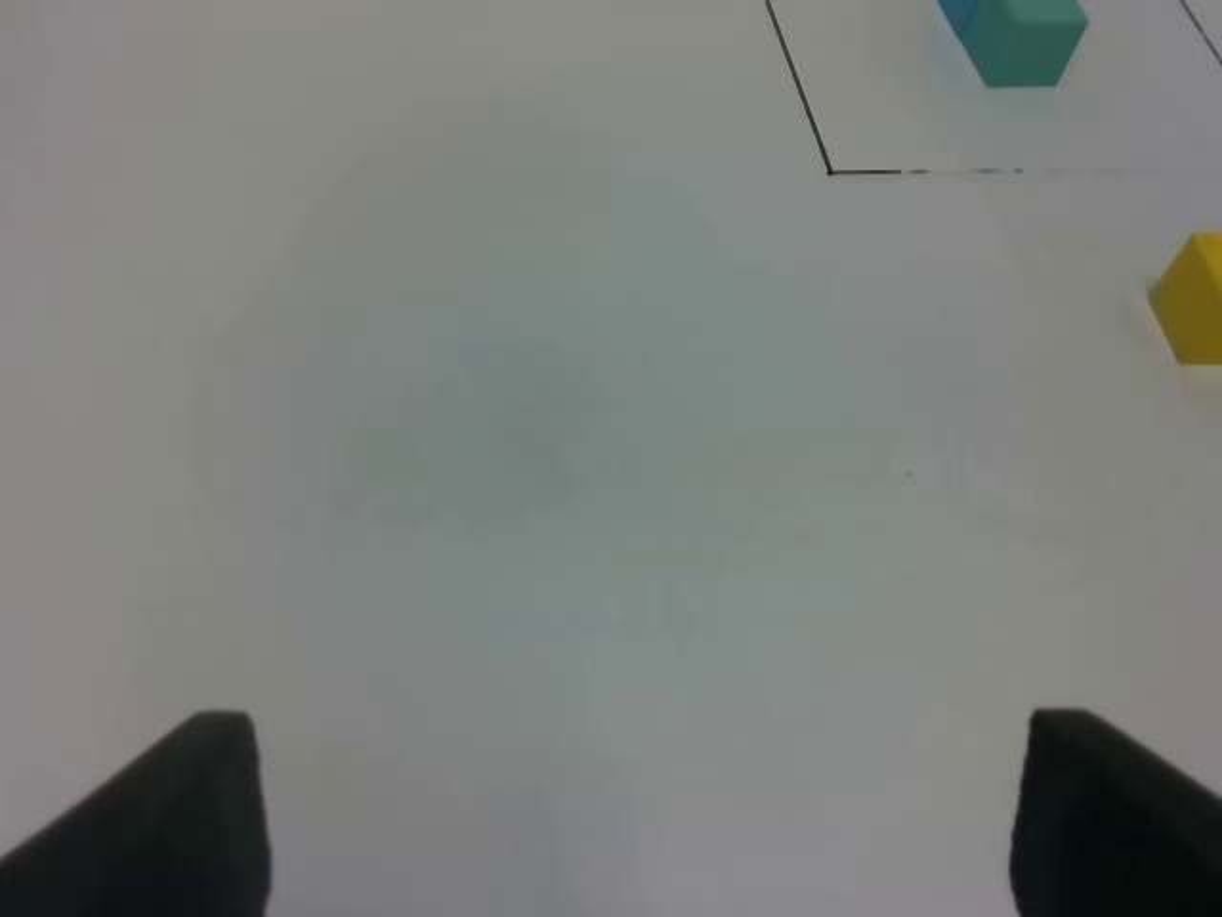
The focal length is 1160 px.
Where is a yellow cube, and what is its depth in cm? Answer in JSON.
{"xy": [1196, 295], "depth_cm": 48.2}
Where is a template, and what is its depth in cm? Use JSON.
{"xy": [905, 119], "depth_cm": 55.5}
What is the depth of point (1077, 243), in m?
0.509
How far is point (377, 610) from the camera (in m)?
0.378
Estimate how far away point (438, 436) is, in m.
0.423
